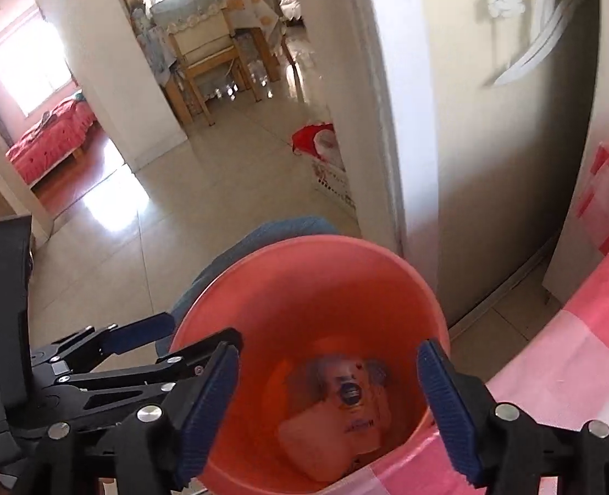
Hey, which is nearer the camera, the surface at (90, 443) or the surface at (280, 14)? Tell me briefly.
The surface at (90, 443), I think.
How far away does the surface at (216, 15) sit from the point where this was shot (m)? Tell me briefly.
About 1.60 meters.
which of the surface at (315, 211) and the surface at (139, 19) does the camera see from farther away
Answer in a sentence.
The surface at (139, 19) is the more distant one.
